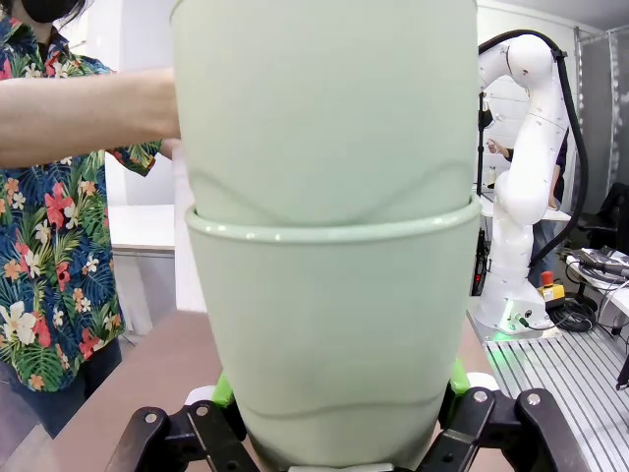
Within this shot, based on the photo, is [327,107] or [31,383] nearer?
[327,107]

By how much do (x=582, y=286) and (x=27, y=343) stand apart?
142.9 cm

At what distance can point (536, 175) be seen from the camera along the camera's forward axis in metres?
0.671

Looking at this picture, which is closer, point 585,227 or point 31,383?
point 31,383

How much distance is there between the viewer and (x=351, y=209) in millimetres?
64

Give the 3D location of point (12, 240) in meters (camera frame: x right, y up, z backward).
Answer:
(-0.483, 0.004, -0.419)

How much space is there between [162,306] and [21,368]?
6.136 ft

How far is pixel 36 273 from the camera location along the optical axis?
0.471 meters

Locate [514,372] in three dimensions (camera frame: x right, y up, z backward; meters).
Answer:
(0.438, -0.285, -0.668)

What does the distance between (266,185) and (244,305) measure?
0.026 metres

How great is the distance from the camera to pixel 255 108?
0.194 ft

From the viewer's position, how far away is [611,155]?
261.3 centimetres

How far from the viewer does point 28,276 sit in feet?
1.491

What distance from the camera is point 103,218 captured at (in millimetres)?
631

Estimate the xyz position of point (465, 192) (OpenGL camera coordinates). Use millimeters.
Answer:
(33, 11, -73)

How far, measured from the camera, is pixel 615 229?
2.040 m

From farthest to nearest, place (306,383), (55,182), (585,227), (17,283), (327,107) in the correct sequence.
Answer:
(585,227) → (55,182) → (17,283) → (306,383) → (327,107)

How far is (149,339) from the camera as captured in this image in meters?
0.587

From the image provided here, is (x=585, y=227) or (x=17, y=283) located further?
(x=585, y=227)

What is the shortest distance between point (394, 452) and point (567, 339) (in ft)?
3.090

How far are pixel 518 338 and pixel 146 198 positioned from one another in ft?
6.751

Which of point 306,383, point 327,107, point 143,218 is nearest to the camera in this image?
point 327,107

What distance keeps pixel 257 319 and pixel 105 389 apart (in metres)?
0.527
